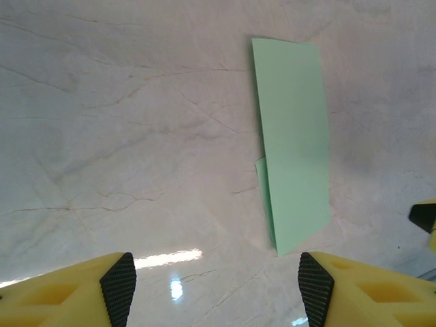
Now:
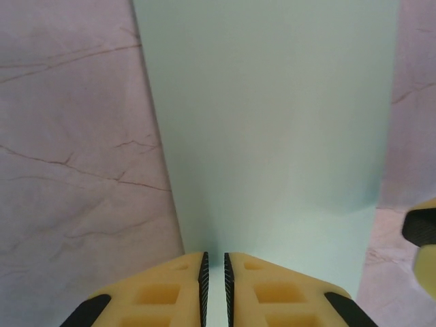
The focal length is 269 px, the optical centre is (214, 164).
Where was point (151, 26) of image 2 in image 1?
[227, 64]
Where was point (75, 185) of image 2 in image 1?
[197, 113]
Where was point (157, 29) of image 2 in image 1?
[229, 65]
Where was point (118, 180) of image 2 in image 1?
[210, 116]
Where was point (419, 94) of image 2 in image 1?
[329, 115]
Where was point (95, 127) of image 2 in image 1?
[206, 93]
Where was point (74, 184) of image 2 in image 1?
[197, 113]
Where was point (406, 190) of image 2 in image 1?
[329, 167]
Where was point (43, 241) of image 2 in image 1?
[183, 132]
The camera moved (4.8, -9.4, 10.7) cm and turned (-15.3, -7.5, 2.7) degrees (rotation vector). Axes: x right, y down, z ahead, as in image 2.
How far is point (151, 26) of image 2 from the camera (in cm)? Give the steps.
Same point in image 1: (227, 64)
Lens distortion: small
Corrected for the turn = (227, 64) rotated by (15.3, 7.5, -2.7) degrees = (260, -33)
Parallax in x = 260 − 151 = 109 px
Pixels from centre = 260 − 214 = 46 px
Depth = (focal length × move right − pixels from centre × move ahead) / parallax = (269 × 4.8 − 46 × 10.7) / 109 = (1291.2 − 492.2) / 109 = 799 / 109 = 7.3 cm
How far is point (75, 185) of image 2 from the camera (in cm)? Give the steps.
Same point in image 1: (197, 113)
Lens distortion: small
Corrected for the turn = (197, 113) rotated by (15.3, 7.5, -2.7) degrees = (228, 33)
Parallax in x = 228 − 75 = 153 px
Pixels from centre = 228 − 214 = 14 px
Depth = (focal length × move right − pixels from centre × move ahead) / parallax = (269 × 4.8 − 14 × 10.7) / 153 = (1291.2 − 149.8) / 153 = 1141.4 / 153 = 7.5 cm
